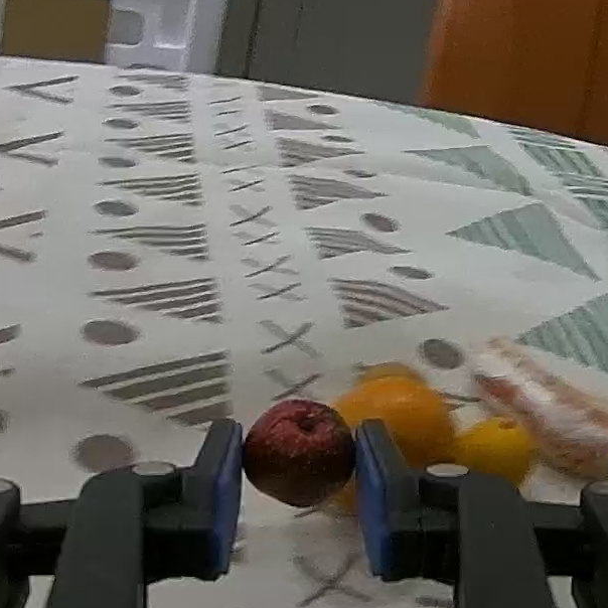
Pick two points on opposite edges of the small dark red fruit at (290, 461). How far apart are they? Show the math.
Actual size ≈ 2.0 cm
Edges: (262, 490), (337, 415)
Apparent size = √((337 - 262)² + (490 - 415)²) = 106 px
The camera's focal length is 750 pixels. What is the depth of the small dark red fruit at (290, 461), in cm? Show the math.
Depth = focal length × actual size / apparent size = 750 × 2.0 / 106 = 14.2 cm
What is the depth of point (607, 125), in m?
0.81
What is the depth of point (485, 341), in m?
0.29
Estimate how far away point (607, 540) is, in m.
0.08
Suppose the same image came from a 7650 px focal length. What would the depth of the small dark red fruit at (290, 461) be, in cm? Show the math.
Depth = focal length × actual size / apparent size = 7650 × 2.0 / 106 = 144.3 cm
